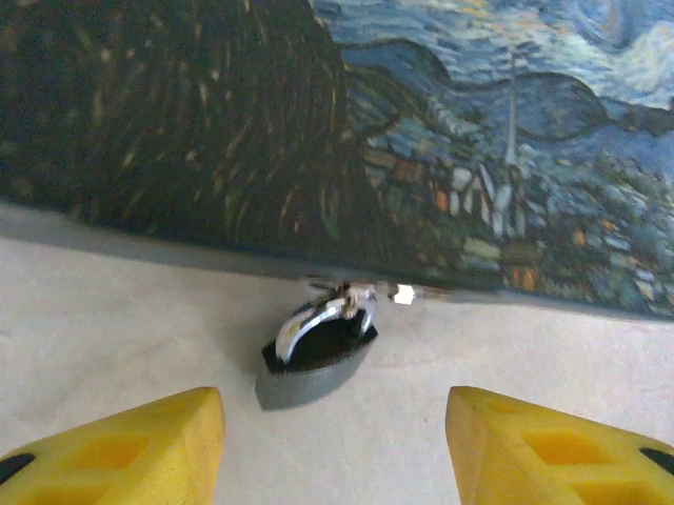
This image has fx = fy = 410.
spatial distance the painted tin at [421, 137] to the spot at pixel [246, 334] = 3.3 inches
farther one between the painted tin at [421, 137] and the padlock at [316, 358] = the padlock
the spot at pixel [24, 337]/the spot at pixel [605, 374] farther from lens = the spot at pixel [605, 374]
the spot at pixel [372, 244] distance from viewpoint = 2.4 inches
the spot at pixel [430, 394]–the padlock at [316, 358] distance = 2.8 inches
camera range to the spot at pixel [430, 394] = 6.1 inches
